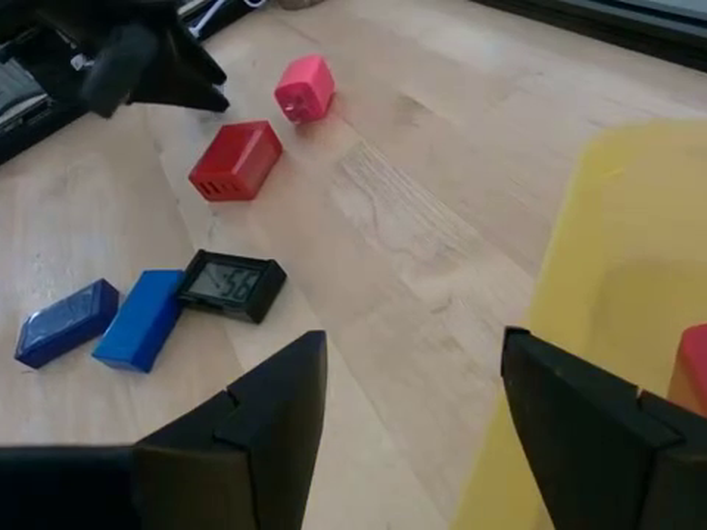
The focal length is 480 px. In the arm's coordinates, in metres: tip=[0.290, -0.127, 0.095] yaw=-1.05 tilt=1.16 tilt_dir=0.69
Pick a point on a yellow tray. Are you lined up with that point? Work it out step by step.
Yellow tray: at (694, 240)
Where the gripper would land if lowered straight down: (485, 487)
Gap right in the picture ≈ 0.099 m
Gap up in the picture ≈ 0.076 m
Picture right, in the arm's axes = (cos(yaw), sin(yaw)) = (cos(-1.05), sin(-1.05)) = (0.498, -0.867)
Picture up, in the arm's axes = (-sin(yaw), cos(yaw)) = (0.867, 0.498)
Move = gap right × picture right + gap up × picture up = 0.099 × (0.498, -0.867) + 0.076 × (0.867, 0.498) = (0.115, -0.048) m
Target = tip + move = (0.290, -0.127) + (0.115, -0.048) = (0.405, -0.175) m
Distance to move = √(0.115² + (-0.048)²) = 0.125 m
Lined up (within 0.02 m)? 0.125 ≥ 0.02, so no
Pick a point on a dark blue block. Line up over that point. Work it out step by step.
Dark blue block: at (72, 321)
Where the gripper would land if lowered straight down: (485, 487)
Gap right in the picture ≈ -0.231 m
Gap up in the picture ≈ 0.116 m
Picture right, in the arm's axes = (cos(yaw), sin(yaw)) = (cos(-1.05), sin(-1.05)) = (0.498, -0.867)
Picture up, in the arm's axes = (-sin(yaw), cos(yaw)) = (0.867, 0.498)
Move = gap right × picture right + gap up × picture up = -0.231 × (0.498, -0.867) + 0.116 × (0.867, 0.498) = (-0.014, 0.258) m
Target = tip + move = (0.290, -0.127) + (-0.014, 0.258) = (0.276, 0.131) m
Distance to move = √((-0.014)² + 0.258²) = 0.258 m
Lined up before moving (within 0.02 m)? 0.258 ≥ 0.02, so no
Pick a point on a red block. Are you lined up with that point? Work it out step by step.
Red block: at (242, 153)
Where the gripper would land if lowered straight down: (485, 487)
Gap right in the picture ≈ -0.122 m
Gap up in the picture ≈ 0.220 m
Picture right, in the arm's axes = (cos(yaw), sin(yaw)) = (cos(-1.05), sin(-1.05)) = (0.498, -0.867)
Picture up, in the arm's axes = (-sin(yaw), cos(yaw)) = (0.867, 0.498)
Move = gap right × picture right + gap up × picture up = -0.122 × (0.498, -0.867) + 0.220 × (0.867, 0.498) = (0.130, 0.215) m
Target = tip + move = (0.290, -0.127) + (0.130, 0.215) = (0.420, 0.088) m
Distance to move = √(0.130² + 0.215²) = 0.251 m
Lined up (within 0.02 m)? 0.251 ≥ 0.02, so no
